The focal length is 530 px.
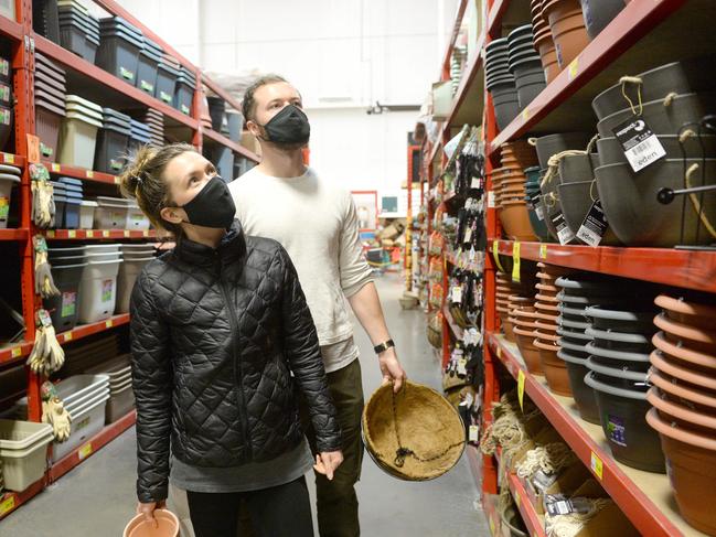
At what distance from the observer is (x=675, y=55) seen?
3.71 feet

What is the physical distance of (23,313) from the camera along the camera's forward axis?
8.58 ft

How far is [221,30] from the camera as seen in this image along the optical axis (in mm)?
11875

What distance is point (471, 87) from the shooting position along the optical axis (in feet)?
9.39

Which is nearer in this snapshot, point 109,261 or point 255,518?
point 255,518

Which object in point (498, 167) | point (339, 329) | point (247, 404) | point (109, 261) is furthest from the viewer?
point (109, 261)

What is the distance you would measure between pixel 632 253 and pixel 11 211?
2.90 meters

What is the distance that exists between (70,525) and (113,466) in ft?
1.96

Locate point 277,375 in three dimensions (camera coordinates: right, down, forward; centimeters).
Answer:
(-21, 28, 138)

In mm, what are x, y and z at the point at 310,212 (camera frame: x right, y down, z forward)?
(-152, -180, 1688)

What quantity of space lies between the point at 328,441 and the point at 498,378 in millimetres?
1217

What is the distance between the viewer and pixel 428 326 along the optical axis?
545cm

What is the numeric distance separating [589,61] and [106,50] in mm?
3317

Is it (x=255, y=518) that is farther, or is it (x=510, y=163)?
(x=510, y=163)

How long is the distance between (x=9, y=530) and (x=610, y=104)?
2805mm

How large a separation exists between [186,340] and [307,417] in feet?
1.78

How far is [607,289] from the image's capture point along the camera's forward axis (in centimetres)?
118

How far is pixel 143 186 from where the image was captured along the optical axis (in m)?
1.37

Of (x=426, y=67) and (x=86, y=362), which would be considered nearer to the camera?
(x=86, y=362)

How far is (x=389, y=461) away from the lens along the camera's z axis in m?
1.84

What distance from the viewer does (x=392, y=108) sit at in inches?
490

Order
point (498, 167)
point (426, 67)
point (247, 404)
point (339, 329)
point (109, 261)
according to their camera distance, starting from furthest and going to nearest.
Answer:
point (426, 67), point (109, 261), point (498, 167), point (339, 329), point (247, 404)

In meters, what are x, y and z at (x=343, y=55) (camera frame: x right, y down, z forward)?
(-0.33, -4.87, 12.09)
